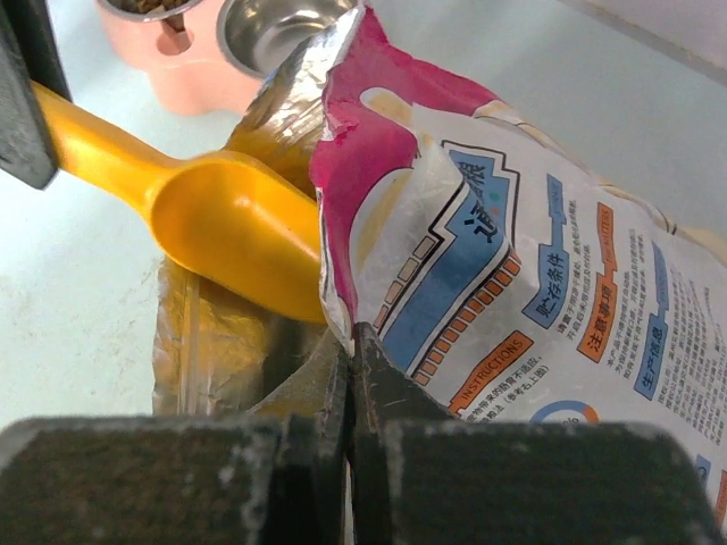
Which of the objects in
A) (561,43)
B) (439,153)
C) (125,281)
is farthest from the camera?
(561,43)

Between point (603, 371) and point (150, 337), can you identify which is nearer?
point (603, 371)

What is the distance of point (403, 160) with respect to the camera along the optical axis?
157 millimetres

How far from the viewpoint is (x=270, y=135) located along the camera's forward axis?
216 mm

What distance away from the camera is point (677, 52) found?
44.9 cm

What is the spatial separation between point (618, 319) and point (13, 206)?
0.504 meters

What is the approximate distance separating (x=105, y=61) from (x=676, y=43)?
0.552m

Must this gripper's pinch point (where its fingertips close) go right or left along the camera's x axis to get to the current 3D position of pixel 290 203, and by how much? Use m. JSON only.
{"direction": "left", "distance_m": 0.028}

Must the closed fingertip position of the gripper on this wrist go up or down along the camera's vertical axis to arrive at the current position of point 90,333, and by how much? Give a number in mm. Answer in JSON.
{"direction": "down", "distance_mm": 33}

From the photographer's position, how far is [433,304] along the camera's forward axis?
158 mm

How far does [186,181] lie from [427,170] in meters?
0.103

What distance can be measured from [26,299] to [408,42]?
0.420 m

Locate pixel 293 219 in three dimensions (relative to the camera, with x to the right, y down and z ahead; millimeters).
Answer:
(-32, -24, 220)

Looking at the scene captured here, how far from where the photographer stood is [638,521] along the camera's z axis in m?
0.030

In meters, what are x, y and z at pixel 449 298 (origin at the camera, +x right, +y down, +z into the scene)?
(0.028, 0.008, 0.160)

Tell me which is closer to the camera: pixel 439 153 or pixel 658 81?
pixel 439 153

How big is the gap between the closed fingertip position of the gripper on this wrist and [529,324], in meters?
0.064

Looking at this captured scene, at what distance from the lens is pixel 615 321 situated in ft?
0.605

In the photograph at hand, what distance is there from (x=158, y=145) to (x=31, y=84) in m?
0.300

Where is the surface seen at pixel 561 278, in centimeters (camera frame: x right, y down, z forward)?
(7.0, 0.2, 17.4)

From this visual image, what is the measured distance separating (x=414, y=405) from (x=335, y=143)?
0.082 metres

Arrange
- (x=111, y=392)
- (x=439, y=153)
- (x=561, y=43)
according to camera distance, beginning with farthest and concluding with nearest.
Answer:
(x=561, y=43) > (x=111, y=392) > (x=439, y=153)

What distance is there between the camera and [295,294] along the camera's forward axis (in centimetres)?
22.6

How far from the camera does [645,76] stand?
442 millimetres

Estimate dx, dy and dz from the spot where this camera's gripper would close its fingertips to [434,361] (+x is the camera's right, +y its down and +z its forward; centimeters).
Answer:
(2.7, 1.1, 1.1)

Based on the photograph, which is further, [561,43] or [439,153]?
[561,43]

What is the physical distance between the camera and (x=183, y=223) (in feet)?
0.681
